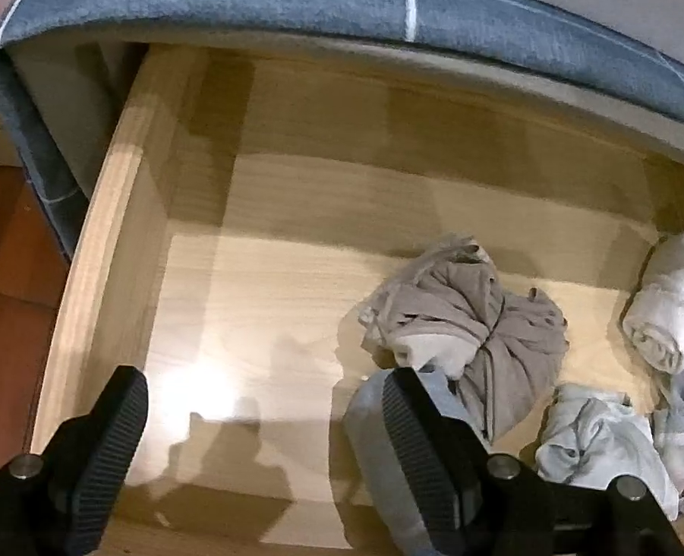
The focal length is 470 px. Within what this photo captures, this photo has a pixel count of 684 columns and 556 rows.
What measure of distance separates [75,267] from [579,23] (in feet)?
0.675

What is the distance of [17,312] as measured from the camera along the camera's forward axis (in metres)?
0.484

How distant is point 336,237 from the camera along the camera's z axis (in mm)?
251

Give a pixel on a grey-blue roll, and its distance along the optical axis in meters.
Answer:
(377, 453), 0.178 meters

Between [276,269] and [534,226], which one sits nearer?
[276,269]

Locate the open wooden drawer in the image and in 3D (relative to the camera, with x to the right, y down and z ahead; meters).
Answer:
(149, 300), at (-0.093, 0.012, 0.215)

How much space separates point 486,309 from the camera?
20.3 centimetres

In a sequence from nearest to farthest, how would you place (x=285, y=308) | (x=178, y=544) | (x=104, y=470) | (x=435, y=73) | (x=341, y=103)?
1. (x=104, y=470)
2. (x=435, y=73)
3. (x=178, y=544)
4. (x=285, y=308)
5. (x=341, y=103)

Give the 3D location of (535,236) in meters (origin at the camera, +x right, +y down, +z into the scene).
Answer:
(0.124, -0.024, 0.279)

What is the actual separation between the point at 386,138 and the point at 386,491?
20.0cm

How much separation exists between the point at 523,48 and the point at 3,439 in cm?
61.6

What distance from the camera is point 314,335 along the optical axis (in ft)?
0.760

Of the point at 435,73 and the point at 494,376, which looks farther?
the point at 494,376

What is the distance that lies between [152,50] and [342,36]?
0.115 m

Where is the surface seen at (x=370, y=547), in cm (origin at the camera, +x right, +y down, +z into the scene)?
(1.8, 13.0, 20.0)

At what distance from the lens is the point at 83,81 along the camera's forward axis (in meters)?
0.152

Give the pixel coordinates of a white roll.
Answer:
(678,300)

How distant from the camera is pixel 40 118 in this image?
5.96 inches

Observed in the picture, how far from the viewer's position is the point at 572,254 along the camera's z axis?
0.921 ft

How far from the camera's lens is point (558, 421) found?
22.5cm
